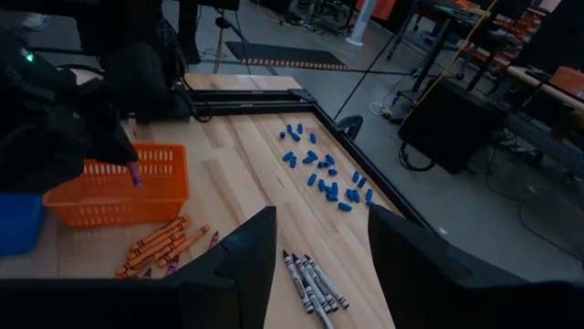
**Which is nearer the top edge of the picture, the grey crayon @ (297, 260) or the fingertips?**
the fingertips

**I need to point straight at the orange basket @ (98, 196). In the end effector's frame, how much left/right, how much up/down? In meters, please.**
0.284 m to the left, 0.128 m down

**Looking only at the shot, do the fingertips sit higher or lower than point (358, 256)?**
higher

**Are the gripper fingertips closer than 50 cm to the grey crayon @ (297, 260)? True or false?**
true

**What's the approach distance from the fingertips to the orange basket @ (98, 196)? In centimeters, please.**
approximately 27.3 cm

